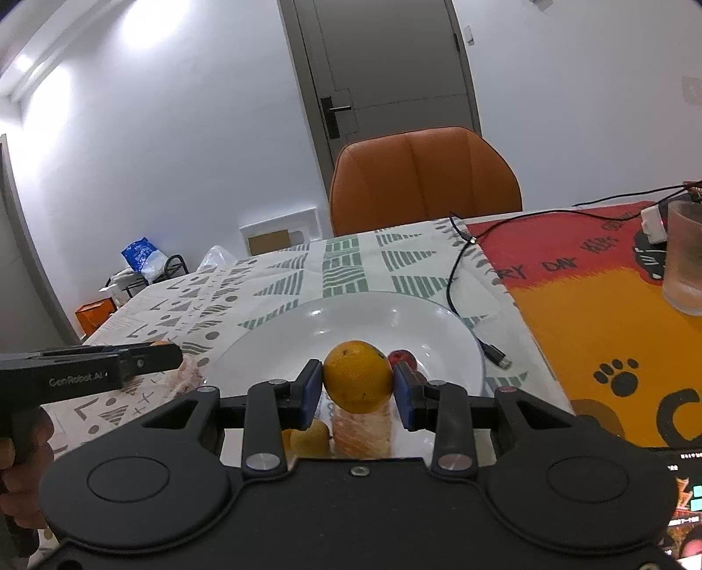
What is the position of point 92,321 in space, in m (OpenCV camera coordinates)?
(-2.095, 0.249, 1.922)

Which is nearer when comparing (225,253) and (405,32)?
(405,32)

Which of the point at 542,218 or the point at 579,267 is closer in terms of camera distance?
the point at 579,267

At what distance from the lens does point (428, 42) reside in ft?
4.32

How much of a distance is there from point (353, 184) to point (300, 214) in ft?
3.44

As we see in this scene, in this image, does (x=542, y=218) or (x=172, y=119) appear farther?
(x=172, y=119)

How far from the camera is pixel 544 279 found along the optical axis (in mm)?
332

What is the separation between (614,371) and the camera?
194 millimetres

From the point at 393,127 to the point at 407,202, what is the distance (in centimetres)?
97.1

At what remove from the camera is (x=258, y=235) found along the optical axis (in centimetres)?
176.7

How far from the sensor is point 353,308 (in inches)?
11.72

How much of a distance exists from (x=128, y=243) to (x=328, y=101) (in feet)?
5.21

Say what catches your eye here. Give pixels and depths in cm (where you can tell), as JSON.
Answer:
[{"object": "plate", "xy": [351, 315], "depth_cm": 29.6}, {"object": "black cable", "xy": [449, 281]}]

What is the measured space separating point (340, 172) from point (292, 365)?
58.1 cm

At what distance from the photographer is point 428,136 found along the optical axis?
0.79 metres

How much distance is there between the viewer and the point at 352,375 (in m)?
0.12

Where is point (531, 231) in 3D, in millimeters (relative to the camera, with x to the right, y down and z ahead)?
(264, -90, 451)

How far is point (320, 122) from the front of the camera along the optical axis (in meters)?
1.53
